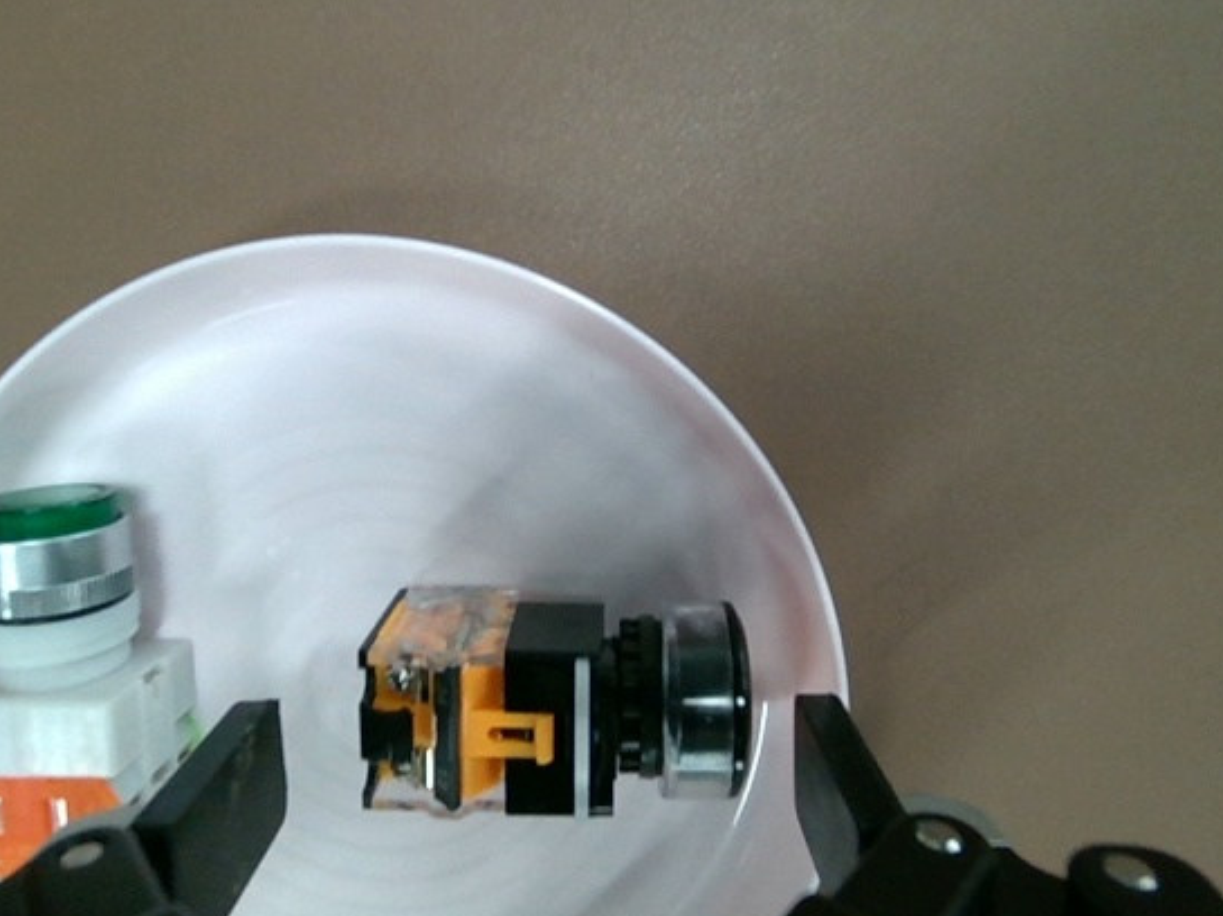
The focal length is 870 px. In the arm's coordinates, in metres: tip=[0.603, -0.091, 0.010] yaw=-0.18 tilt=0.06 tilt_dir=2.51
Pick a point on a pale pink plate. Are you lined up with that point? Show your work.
Pale pink plate: at (613, 337)
Going straight down, the gripper lands at: (538, 712)
Offset right in the image ≈ 0.016 m
Offset up in the image ≈ 0.070 m
Image right, in the arm's axes = (cos(yaw), sin(yaw)) = (cos(-0.18), sin(-0.18)) = (0.984, -0.179)
Image up, in the arm's axes = (-sin(yaw), cos(yaw)) = (0.179, 0.984)
Move = offset right × image right + offset up × image up = 0.016 × (0.984, -0.179) + 0.070 × (0.179, 0.984) = (0.028, 0.066) m
Goal = tip + move = (0.603, -0.091) + (0.028, 0.066) = (0.631, -0.025) m
Distance to move = √(0.028² + 0.066²) = 0.072 m
Lined up (within 0.02 m)? 0.072 ≥ 0.02, so no
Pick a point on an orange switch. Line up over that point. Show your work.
Orange switch: at (546, 708)
Going straight down, the gripper lands at: (538, 712)
Offset right in the image ≈ 0.004 m
Offset up in the image ≈ 0.007 m
Image right, in the arm's axes = (cos(yaw), sin(yaw)) = (cos(-0.18), sin(-0.18)) = (0.984, -0.179)
Image up, in the arm's axes = (-sin(yaw), cos(yaw)) = (0.179, 0.984)
Move = offset right × image right + offset up × image up = 0.004 × (0.984, -0.179) + 0.007 × (0.179, 0.984) = (0.005, 0.006) m
Goal = tip + move = (0.603, -0.091) + (0.005, 0.006) = (0.608, -0.085) m
Distance to move = √(0.005² + 0.006²) = 0.008 m
Lined up to begin with (within 0.02 m)? 0.008 < 0.02, so yes
